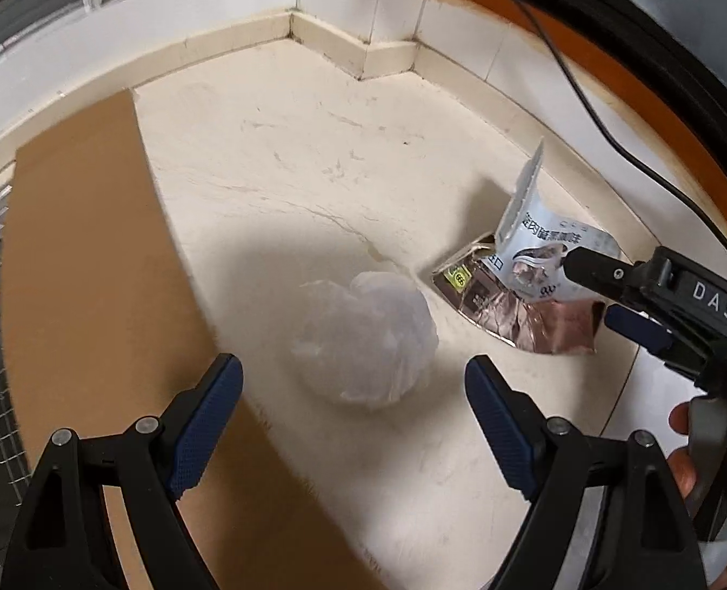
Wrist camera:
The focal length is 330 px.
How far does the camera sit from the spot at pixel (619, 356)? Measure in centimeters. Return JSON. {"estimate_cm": 21.4}
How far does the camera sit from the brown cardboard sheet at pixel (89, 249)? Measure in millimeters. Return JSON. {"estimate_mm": 170}
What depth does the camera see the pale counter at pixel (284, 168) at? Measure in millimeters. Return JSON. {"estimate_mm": 237}
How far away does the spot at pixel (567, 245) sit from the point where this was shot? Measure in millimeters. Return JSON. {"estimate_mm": 211}
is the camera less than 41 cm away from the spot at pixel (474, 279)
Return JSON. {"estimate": true}
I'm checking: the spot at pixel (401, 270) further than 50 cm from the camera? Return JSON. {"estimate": false}
